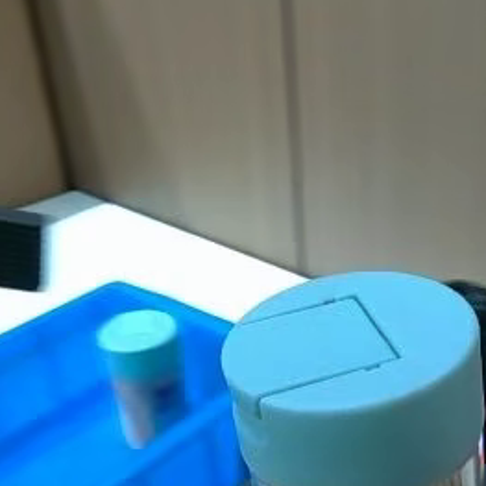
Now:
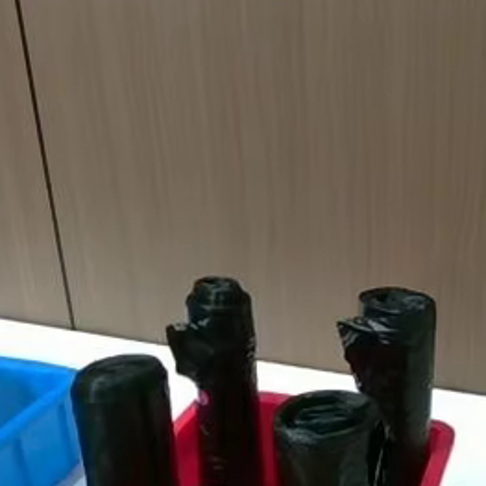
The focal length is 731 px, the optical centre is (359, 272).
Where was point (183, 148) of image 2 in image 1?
[449, 86]
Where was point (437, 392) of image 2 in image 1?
out of view
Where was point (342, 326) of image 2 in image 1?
out of view
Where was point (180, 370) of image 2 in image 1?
hidden
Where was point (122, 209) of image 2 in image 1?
[369, 152]
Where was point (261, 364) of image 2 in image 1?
out of view
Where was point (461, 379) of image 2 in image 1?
out of view
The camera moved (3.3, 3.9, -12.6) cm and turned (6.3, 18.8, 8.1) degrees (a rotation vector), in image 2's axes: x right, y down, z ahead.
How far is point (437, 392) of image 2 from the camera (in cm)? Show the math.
In image 1: out of view, so can't triangulate
Estimated depth ~ 63.9 cm
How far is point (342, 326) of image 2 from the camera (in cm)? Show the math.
In image 1: out of view, so can't triangulate
Estimated depth ~ 41.5 cm
